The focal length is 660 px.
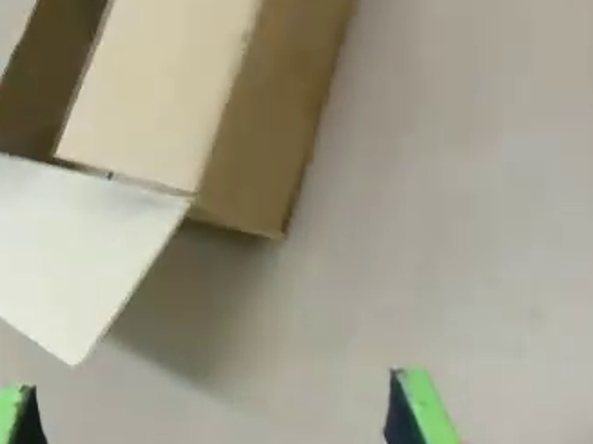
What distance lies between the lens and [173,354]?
1.724 feet

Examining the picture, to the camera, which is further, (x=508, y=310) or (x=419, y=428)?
(x=508, y=310)

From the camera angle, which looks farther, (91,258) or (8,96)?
(8,96)

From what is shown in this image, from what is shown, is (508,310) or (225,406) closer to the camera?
(508,310)

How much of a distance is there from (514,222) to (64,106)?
0.519m

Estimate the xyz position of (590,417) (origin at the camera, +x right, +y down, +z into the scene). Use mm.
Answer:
(170, 109, 338)

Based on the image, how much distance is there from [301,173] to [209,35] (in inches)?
5.00

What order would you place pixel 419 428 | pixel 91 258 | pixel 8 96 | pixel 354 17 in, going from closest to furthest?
pixel 419 428 → pixel 91 258 → pixel 354 17 → pixel 8 96

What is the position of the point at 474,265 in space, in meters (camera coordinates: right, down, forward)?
(0.113, 0.027, 0.404)

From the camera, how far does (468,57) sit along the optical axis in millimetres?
443

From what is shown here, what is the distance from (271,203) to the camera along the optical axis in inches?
18.70

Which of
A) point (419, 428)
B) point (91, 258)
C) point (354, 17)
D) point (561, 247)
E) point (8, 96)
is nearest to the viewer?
point (419, 428)

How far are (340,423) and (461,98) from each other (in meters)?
0.233

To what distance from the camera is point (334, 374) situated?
0.439 m

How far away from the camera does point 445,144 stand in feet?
1.438

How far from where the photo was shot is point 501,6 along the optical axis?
43.7 cm

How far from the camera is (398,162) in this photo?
45.5 centimetres

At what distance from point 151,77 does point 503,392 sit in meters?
0.310

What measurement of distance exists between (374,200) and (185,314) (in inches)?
7.30

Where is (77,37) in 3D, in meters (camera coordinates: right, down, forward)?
(-0.246, -0.213, 0.698)

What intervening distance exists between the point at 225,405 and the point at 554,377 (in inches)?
9.53

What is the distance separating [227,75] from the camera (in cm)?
42.0

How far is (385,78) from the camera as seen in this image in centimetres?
47.9
